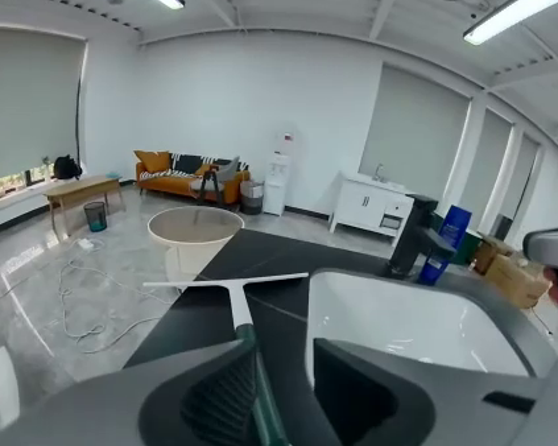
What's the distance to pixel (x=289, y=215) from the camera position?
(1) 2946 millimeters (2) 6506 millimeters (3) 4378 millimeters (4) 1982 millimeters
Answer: 1
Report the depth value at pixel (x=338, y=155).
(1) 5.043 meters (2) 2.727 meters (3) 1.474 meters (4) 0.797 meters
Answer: 2
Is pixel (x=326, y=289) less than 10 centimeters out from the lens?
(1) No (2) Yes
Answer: 1
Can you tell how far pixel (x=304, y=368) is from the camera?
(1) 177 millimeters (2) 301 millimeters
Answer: 1
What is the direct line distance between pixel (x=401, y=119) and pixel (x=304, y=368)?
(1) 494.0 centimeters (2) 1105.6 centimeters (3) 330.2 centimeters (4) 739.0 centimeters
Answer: 3
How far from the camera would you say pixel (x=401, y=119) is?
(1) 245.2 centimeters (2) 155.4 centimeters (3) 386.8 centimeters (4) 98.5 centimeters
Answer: 1
